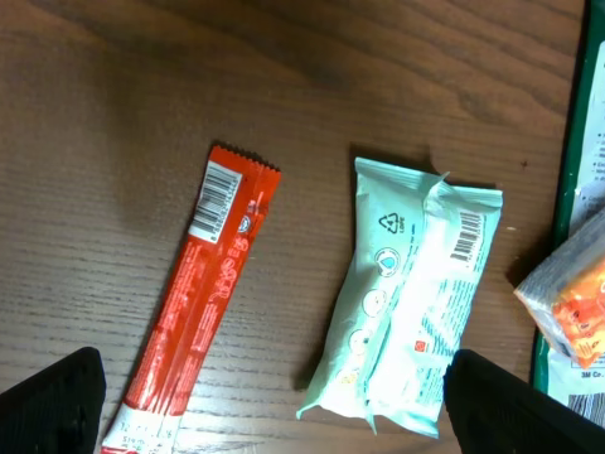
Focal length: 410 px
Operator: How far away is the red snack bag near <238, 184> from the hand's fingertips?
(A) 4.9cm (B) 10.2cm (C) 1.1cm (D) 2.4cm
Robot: B
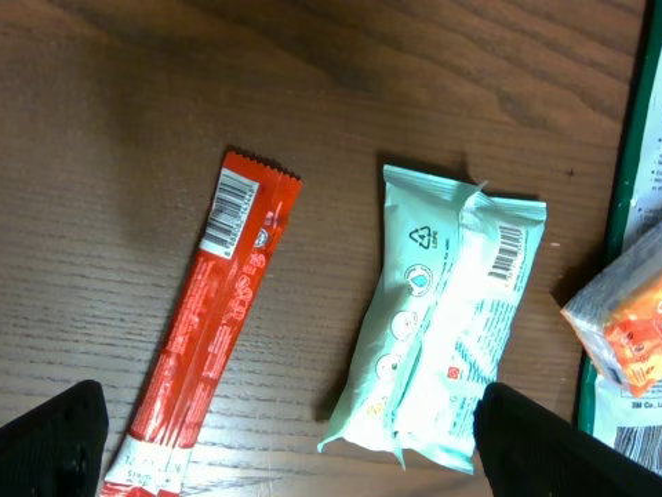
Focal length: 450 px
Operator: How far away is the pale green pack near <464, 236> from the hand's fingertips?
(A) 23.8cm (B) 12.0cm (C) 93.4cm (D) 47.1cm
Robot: B
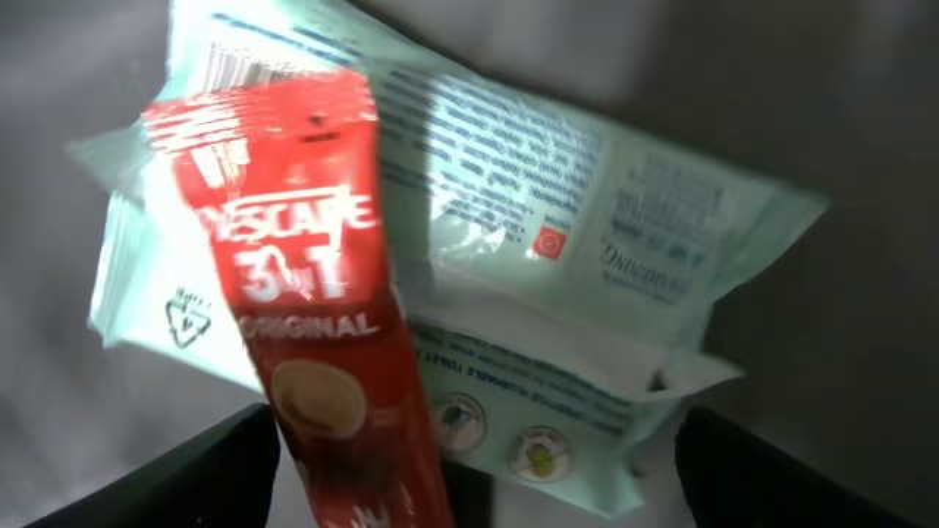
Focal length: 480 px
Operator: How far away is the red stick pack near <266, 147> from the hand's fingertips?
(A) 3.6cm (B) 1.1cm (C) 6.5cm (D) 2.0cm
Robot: C
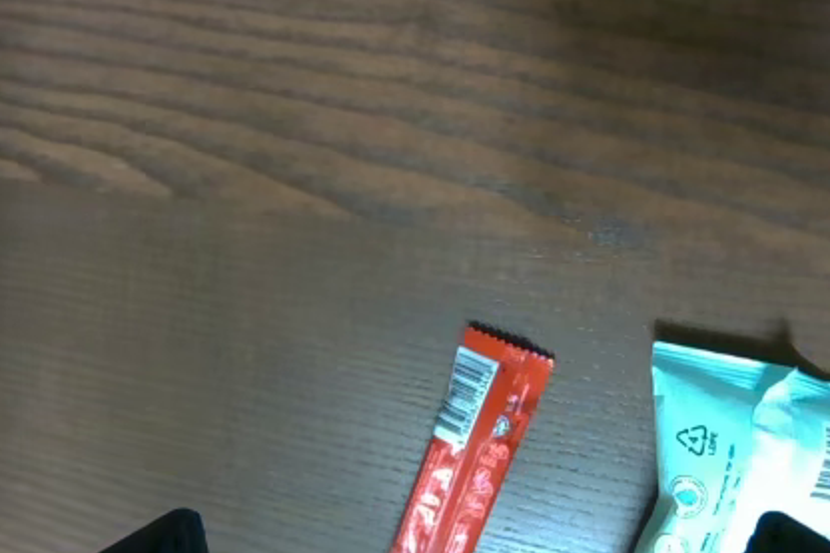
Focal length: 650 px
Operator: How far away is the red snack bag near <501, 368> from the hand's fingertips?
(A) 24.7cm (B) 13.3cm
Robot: B
